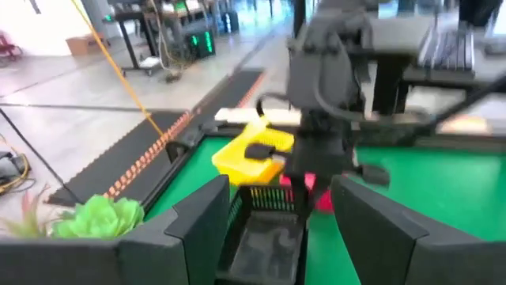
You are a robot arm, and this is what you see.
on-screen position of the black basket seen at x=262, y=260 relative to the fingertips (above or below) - Below
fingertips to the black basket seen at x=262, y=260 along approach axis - 0.213 m
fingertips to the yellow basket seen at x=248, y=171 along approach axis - 0.337 m
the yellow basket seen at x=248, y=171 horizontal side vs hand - Left
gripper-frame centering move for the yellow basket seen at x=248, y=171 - 0.024 m left / 0.153 m down
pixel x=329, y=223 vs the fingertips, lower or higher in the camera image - Lower
